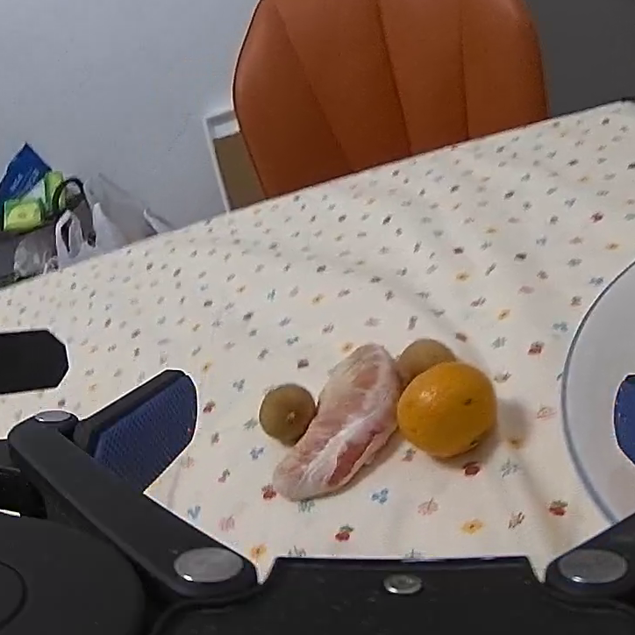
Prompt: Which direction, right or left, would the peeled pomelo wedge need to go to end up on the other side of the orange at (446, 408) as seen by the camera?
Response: Right.

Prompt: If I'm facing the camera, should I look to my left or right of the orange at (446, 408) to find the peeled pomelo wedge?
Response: Right.

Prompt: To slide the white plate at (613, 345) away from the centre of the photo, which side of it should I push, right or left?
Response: Left.

